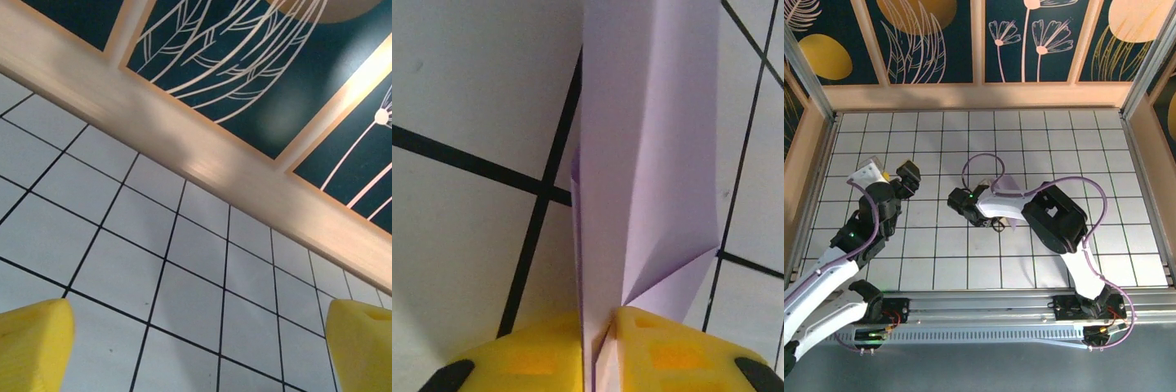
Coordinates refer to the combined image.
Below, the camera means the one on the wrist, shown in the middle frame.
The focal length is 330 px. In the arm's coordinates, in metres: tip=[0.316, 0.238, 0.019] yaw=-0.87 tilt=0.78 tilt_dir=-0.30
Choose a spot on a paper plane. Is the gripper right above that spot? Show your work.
Paper plane: pixel (648, 150)
Going straight down, the gripper lands at: (601, 325)
Gap right in the image ≈ 0.025 m
Gap up in the image ≈ 0.050 m
Image right, in the arm's axes = (cos(yaw), sin(yaw)) = (cos(-0.87), sin(-0.87)) = (0.645, -0.764)
Image up, in the arm's axes = (-sin(yaw), cos(yaw)) = (0.764, 0.645)
Move = gap right × image right + gap up × image up = 0.025 × (0.645, -0.764) + 0.050 × (0.764, 0.645) = (0.054, 0.013) m
Goal = tip + move = (0.316, 0.238) + (0.054, 0.013) = (0.370, 0.251) m
Distance to move = √(0.054² + 0.013²) = 0.056 m
Lined up (within 0.02 m)? 0.056 ≥ 0.02, so no
